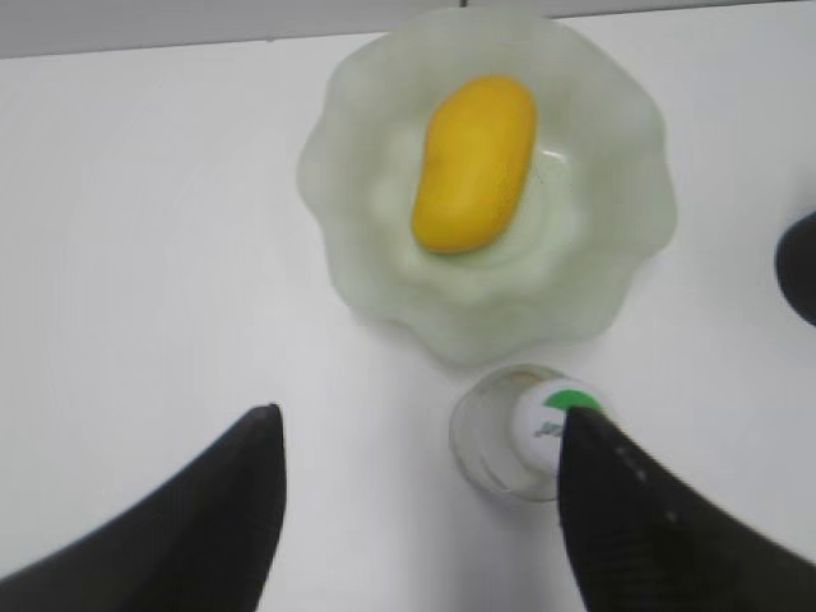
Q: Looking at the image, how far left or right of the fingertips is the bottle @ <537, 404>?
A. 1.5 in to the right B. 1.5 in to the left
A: A
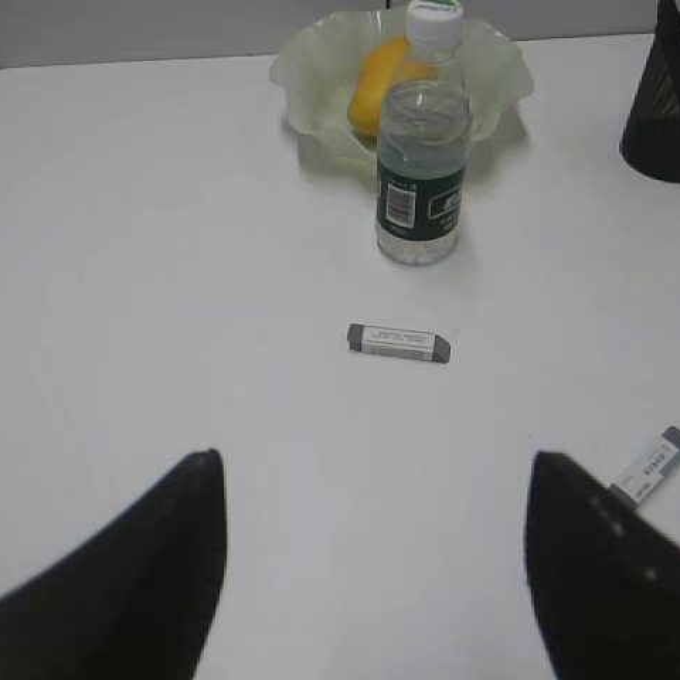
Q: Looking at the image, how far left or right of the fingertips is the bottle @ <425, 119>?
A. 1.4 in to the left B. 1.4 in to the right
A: B
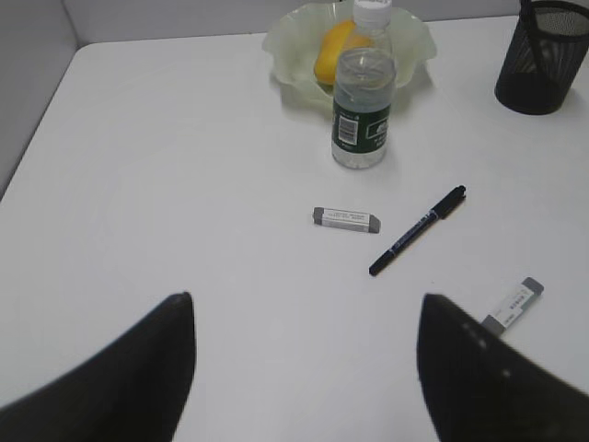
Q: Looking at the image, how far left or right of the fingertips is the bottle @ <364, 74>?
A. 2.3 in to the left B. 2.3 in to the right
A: B
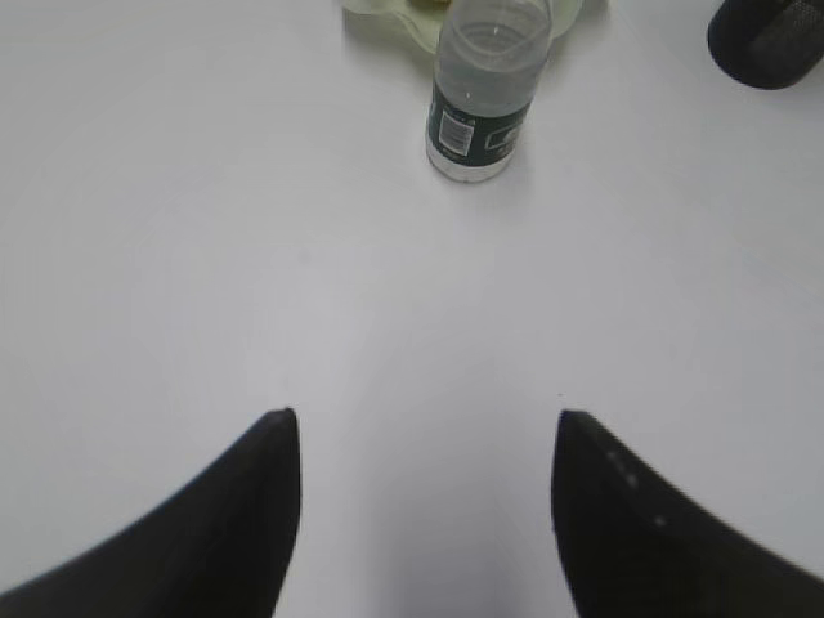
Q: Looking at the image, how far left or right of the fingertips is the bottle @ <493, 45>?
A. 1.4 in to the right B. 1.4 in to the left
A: A
